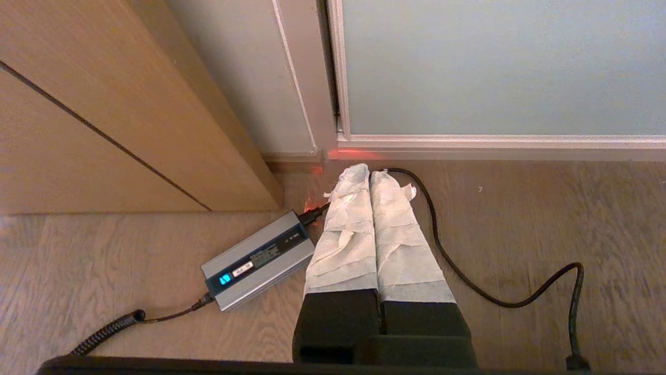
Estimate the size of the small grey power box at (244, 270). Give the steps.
Real span ≈ 22.0 cm
Edge pixels: (209, 292), (306, 233)
Apparent span = sqrt((306 - 209)^2 + (292 - 233)^2) = 114 px
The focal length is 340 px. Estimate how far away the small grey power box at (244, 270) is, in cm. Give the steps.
Depth = focal length * real span / apparent span = 340 * 22.0 / 114 = 65.6 cm
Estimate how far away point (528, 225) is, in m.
0.713
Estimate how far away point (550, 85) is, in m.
0.555
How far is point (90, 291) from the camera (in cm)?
73.5
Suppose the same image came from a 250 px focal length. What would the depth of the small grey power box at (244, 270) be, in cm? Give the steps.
Depth = focal length * real span / apparent span = 250 * 22.0 / 114 = 48.2 cm
